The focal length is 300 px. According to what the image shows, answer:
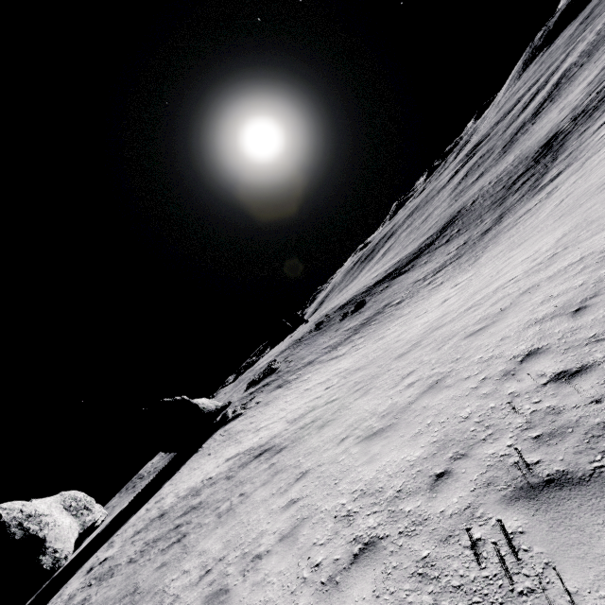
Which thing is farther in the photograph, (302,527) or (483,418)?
(302,527)

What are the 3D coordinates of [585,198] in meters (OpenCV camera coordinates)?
(13.24, -4.84, 14.15)

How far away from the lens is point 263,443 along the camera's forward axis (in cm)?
1481

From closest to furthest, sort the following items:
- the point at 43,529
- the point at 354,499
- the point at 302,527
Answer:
the point at 354,499, the point at 302,527, the point at 43,529

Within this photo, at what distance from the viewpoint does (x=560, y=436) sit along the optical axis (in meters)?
3.57

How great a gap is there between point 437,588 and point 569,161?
3333cm

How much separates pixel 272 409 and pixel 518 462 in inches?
789

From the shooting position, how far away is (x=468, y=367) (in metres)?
6.67

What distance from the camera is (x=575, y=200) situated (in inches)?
614

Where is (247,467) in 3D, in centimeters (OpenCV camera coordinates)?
(-236, 703, 1289)

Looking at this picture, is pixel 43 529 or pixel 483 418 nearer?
pixel 483 418

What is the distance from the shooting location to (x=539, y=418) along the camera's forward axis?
401 cm

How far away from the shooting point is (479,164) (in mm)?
63688

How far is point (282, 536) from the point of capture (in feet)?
18.9

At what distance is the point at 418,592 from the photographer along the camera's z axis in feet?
10.0

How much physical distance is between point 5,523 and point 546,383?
32.3 metres

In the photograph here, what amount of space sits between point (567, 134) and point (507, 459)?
40.4 meters

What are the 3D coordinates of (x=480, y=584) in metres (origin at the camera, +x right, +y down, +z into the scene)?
(1.62, 2.57, 2.75)

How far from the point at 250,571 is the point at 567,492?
17.2ft

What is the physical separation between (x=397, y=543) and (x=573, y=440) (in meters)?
2.37

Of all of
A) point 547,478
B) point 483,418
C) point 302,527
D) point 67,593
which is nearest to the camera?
point 547,478

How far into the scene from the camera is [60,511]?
23.8 m
